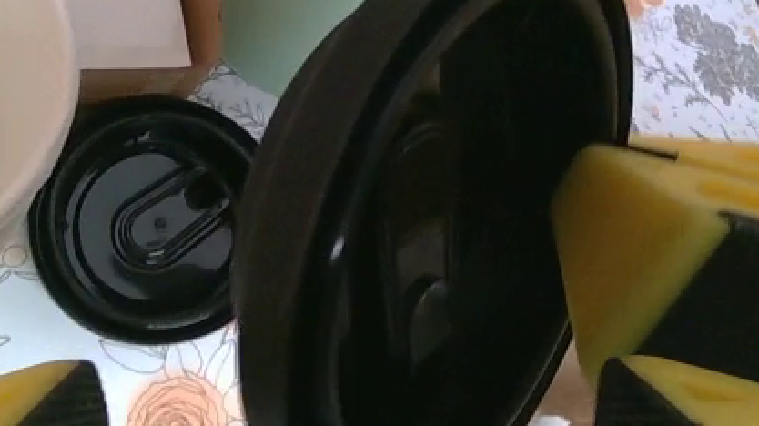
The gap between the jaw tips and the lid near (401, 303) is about 32 mm.
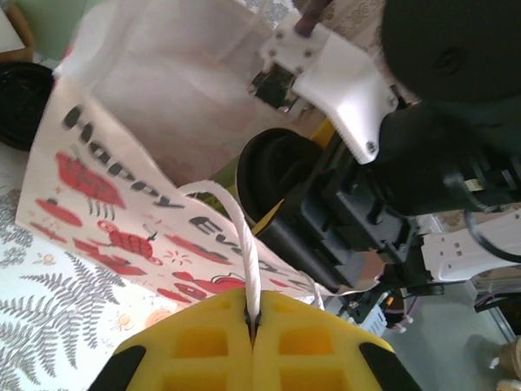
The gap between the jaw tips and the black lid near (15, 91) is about 376 mm.
